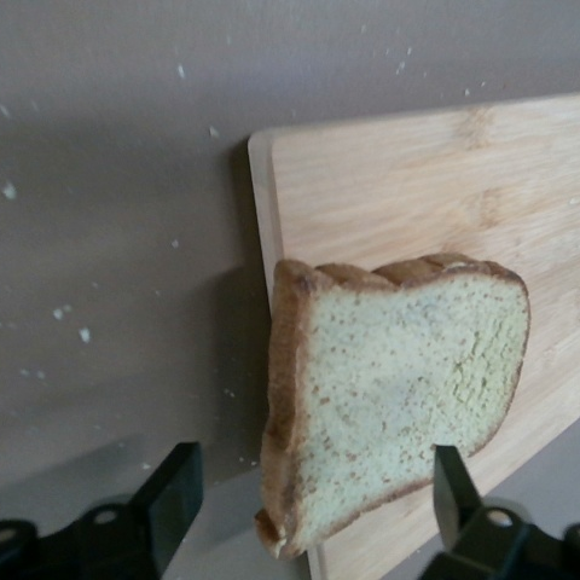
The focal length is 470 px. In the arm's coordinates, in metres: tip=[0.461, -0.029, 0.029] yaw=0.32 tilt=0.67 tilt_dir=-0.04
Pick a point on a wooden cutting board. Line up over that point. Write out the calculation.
Wooden cutting board: at (469, 181)
Spot straight below the gripper: (311, 452)
Error right in the image ≈ 0.094 m
Error up in the image ≈ 0.088 m
Image right, in the arm's axes = (cos(yaw), sin(yaw)) = (cos(0.32), sin(0.32)) = (0.949, 0.315)
Image up, in the arm's axes = (-sin(yaw), cos(yaw)) = (-0.315, 0.949)
Move = error right × image right + error up × image up = 0.094 × (0.949, 0.315) + 0.088 × (-0.315, 0.949) = (0.061, 0.113) m
New position = tip + move = (0.461, -0.029) + (0.061, 0.113) = (0.522, 0.084) m
Length of the move = √(0.061² + 0.113²) = 0.128 m
Lined up already (within 0.02 m)? 0.128 ≥ 0.02, so no
